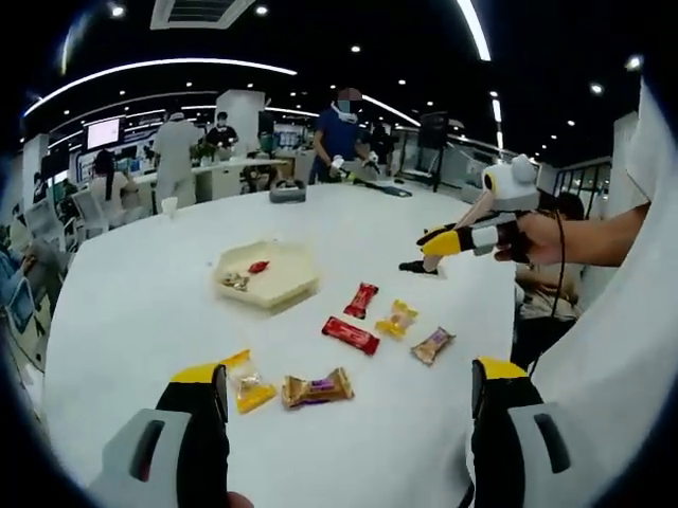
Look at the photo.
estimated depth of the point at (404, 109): 195.4 in
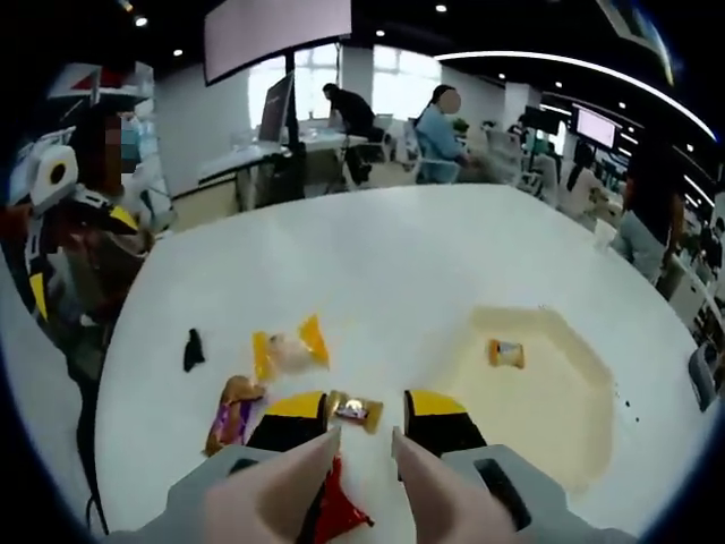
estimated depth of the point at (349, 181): 76.0 in
